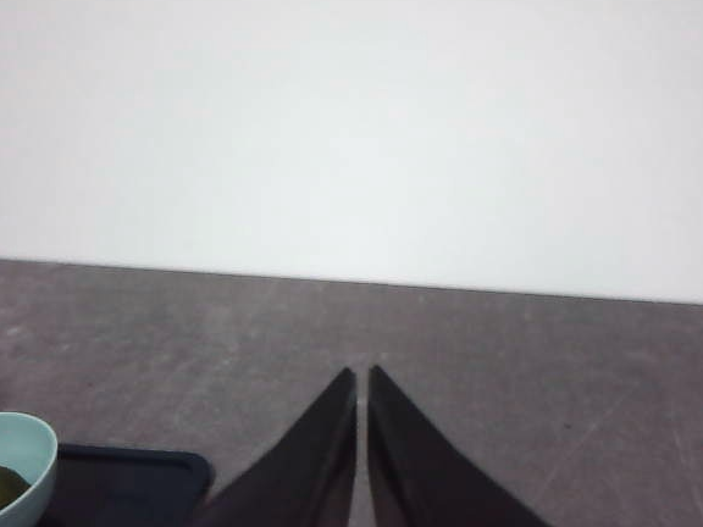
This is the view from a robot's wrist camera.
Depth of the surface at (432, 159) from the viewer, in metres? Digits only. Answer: 0.705
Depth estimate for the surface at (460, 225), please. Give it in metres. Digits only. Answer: 0.733
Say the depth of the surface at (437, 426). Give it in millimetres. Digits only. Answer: 492
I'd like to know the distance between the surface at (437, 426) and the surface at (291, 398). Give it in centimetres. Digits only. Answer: 13.9
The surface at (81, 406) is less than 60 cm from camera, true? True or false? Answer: True.
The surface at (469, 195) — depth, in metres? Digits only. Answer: 0.717
